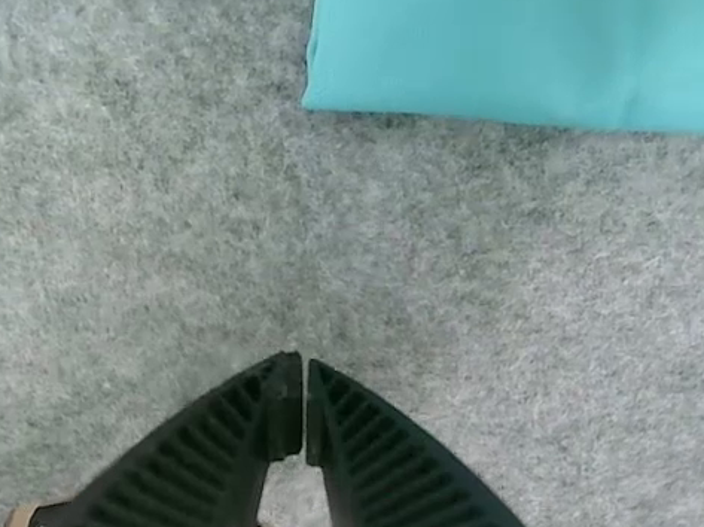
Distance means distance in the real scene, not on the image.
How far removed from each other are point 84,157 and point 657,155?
19.7cm

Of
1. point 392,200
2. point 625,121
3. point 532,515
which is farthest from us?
point 532,515

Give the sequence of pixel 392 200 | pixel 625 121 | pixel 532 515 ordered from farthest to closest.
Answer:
pixel 532 515 > pixel 392 200 > pixel 625 121

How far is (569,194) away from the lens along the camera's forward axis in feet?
0.783

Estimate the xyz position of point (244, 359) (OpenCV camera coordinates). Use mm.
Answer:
(-40, 36, 251)

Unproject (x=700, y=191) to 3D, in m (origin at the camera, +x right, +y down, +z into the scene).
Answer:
(0.125, -0.026, 0.241)

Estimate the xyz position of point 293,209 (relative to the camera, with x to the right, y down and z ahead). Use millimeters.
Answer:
(-20, -19, 234)

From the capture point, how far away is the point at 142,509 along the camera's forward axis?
0.090 metres

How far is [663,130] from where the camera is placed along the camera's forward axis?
0.216 m

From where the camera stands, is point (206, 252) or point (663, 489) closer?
point (206, 252)

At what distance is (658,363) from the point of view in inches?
10.32

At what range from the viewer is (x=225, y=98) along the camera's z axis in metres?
0.222

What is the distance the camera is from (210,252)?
0.779ft

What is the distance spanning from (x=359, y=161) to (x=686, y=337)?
0.144 meters

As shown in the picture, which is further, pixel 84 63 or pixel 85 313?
pixel 85 313

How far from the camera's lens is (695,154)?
23.7 centimetres

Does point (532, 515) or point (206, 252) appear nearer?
point (206, 252)

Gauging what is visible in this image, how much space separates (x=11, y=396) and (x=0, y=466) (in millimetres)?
31

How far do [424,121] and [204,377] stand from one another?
0.406ft

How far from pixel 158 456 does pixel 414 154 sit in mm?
155

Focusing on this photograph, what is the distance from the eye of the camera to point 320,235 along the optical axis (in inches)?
9.35

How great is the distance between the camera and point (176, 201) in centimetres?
23.1

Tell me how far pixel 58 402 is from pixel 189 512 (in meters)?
0.184
